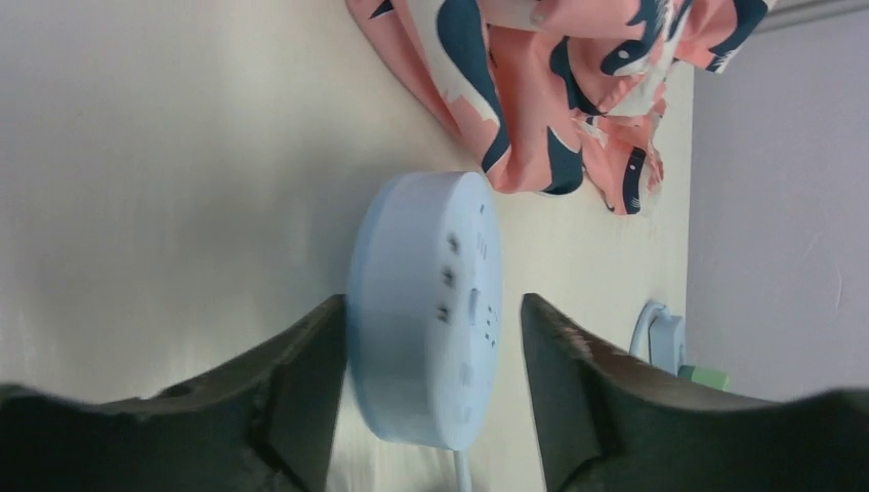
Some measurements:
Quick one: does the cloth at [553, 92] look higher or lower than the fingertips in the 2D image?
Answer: higher
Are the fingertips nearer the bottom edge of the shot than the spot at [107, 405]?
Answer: no
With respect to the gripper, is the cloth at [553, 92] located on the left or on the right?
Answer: right
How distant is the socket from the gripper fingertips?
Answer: 2.2 cm
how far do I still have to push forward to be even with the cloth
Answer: 9.8 cm
